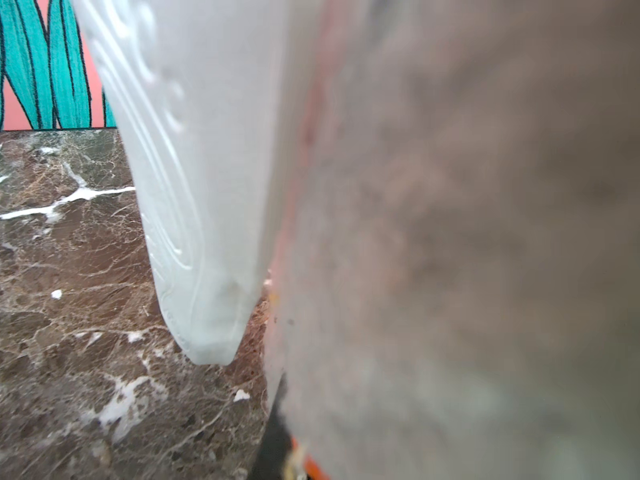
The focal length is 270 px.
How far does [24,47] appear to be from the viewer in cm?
21.6

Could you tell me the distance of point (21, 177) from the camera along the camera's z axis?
20.8 centimetres

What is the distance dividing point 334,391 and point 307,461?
0.054 ft

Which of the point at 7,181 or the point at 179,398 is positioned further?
the point at 7,181

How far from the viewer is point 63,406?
13.8 centimetres

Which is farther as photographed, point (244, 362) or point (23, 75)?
point (23, 75)

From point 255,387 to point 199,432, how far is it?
1.38 inches

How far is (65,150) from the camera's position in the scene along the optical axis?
0.757 feet

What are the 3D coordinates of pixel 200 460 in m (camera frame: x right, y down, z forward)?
(-0.063, 0.107, 0.139)

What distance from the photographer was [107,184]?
221 millimetres

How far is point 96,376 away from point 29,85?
0.907 ft

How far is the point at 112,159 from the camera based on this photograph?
0.237 m

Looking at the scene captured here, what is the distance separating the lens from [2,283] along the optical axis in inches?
6.42

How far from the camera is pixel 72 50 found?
0.750 ft

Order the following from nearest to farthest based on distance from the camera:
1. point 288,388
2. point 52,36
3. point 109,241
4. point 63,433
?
1. point 288,388
2. point 63,433
3. point 109,241
4. point 52,36

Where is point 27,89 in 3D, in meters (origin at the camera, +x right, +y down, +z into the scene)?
(-0.285, -0.138, 0.238)

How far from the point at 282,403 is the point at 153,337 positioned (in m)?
0.144
